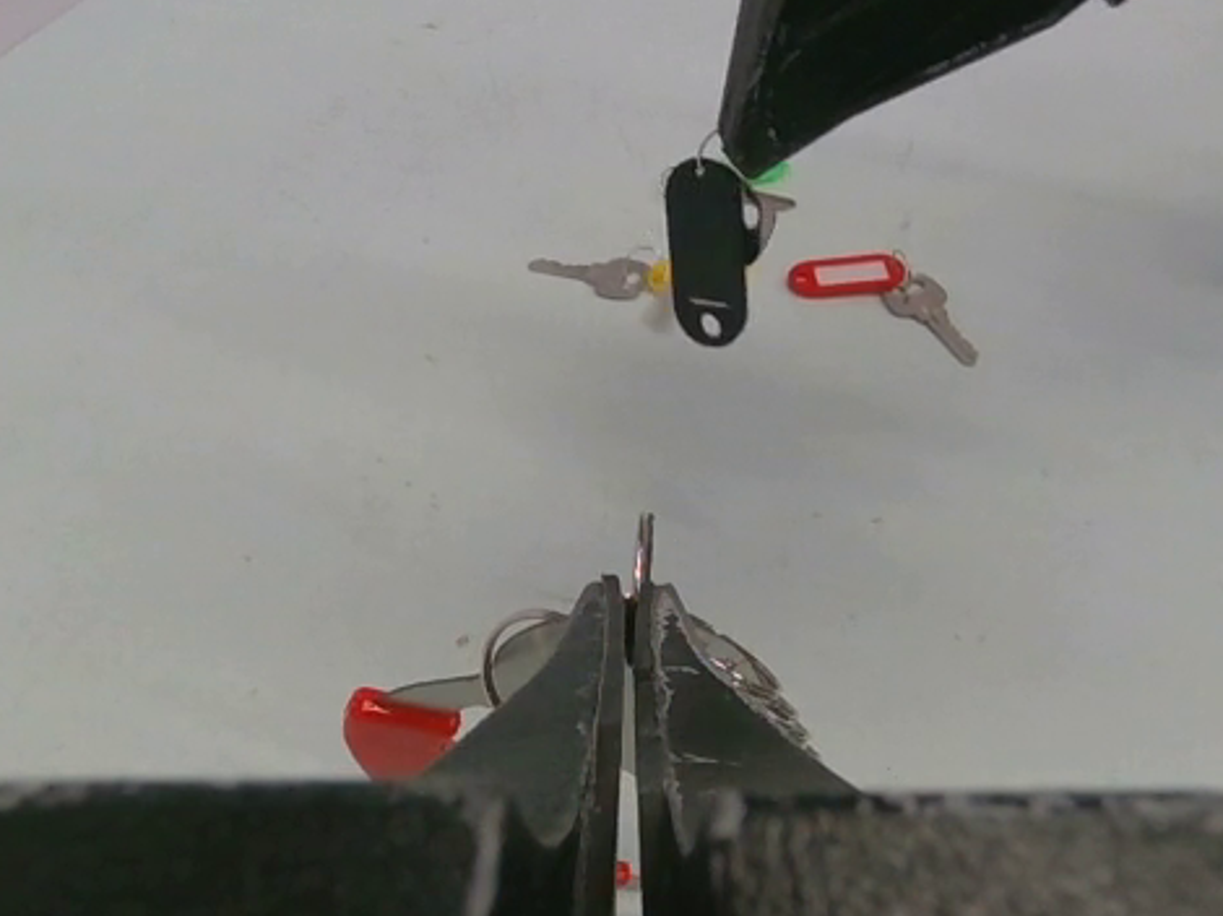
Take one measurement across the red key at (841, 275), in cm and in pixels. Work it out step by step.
Real size: about 4.9 cm
Edges: (789, 279), (906, 272)
Size in the image = sqrt((906 - 789)^2 + (279 - 272)^2) = 117 px
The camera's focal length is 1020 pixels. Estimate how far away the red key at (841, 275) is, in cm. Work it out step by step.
Depth = focal length * real size / size in the image = 1020 * 4.9 / 117 = 42.7 cm
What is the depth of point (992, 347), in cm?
39.9
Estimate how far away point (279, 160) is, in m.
0.511
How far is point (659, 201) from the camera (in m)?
0.470
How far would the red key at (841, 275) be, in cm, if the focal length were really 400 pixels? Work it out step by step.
Depth = focal length * real size / size in the image = 400 * 4.9 / 117 = 16.8 cm
